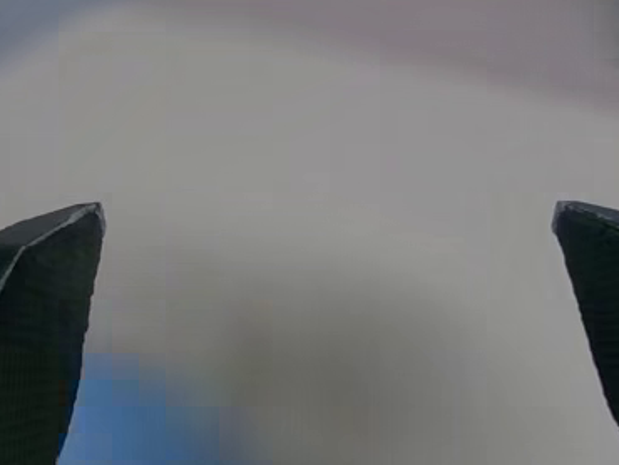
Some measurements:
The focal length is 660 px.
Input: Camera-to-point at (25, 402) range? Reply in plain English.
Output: 7.2 cm from the camera.
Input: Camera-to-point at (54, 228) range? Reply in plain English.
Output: 8.2 cm from the camera.
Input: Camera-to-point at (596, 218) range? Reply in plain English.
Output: 9.2 cm from the camera.
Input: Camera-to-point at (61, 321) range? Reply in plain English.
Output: 8.3 cm from the camera.
